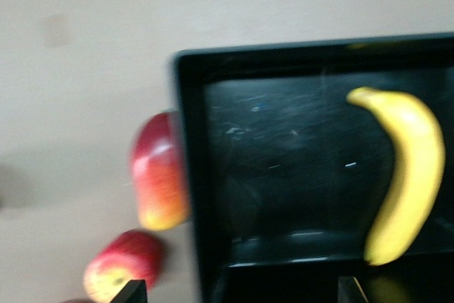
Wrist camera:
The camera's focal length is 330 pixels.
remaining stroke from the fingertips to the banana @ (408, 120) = 15.6 centimetres
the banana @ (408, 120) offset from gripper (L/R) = 14.8 centimetres to the right
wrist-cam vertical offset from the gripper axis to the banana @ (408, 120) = 8.9 centimetres up
